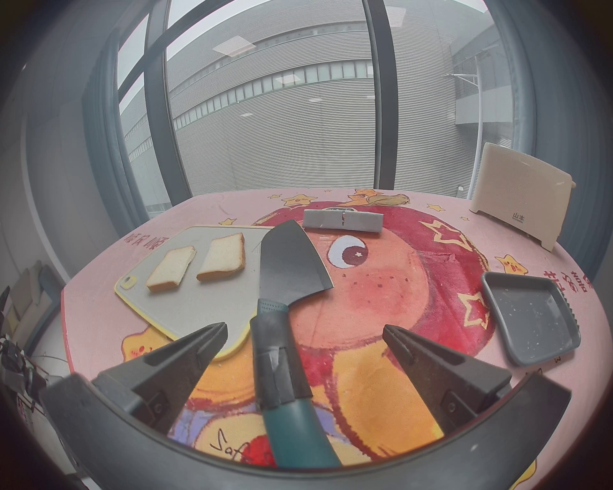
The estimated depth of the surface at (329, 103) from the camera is 60.3cm.
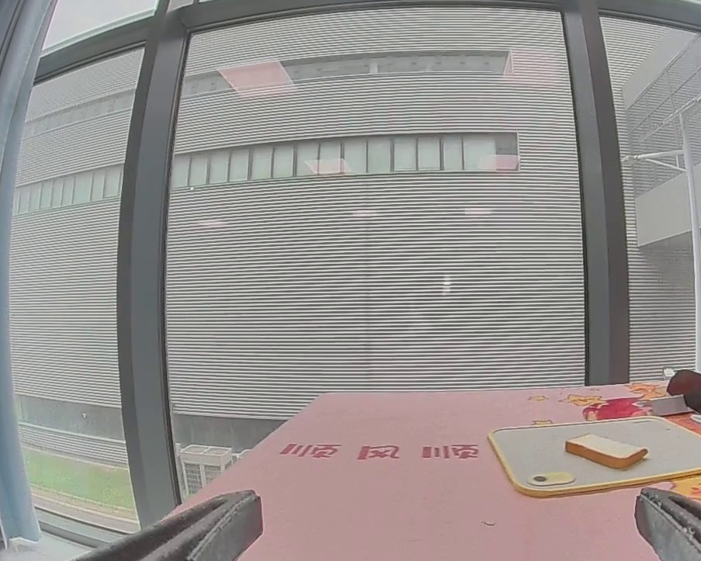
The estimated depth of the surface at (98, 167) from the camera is 136.8cm.
